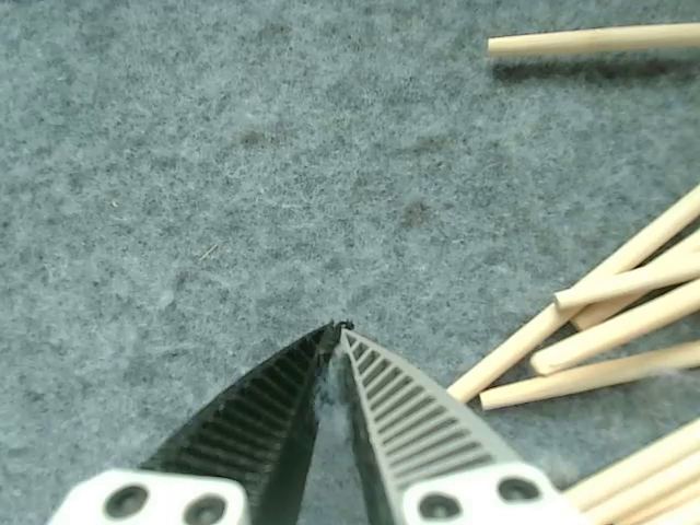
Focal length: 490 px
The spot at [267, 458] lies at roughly 3.3 inches from the camera.
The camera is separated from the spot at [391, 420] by 3.6 inches.
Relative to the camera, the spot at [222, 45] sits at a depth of 5.6 inches.
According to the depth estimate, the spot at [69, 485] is 5.4 inches from the camera.
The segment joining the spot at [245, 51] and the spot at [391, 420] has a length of 4.3 inches.
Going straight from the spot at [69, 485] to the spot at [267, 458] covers 3.4 inches.
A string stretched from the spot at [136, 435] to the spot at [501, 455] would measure 4.0 inches.
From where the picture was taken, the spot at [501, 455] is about 3.2 inches away.
